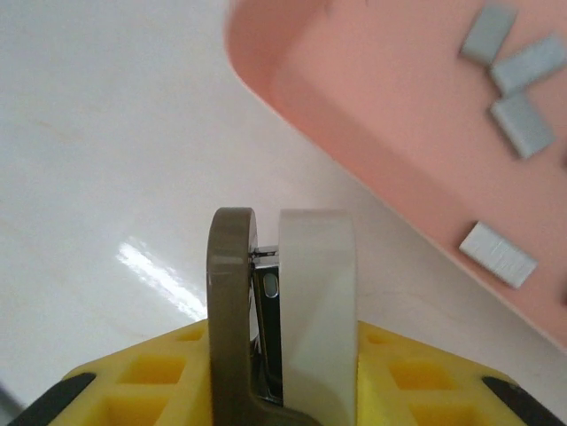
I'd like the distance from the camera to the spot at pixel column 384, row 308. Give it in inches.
5.4 in
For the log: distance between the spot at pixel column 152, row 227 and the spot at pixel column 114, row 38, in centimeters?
8.8 cm
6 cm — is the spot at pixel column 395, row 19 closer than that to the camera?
no
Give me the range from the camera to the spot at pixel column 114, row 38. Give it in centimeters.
15.7 cm
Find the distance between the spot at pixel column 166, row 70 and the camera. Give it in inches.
6.0 in
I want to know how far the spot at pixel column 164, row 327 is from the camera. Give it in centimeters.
14.8 cm
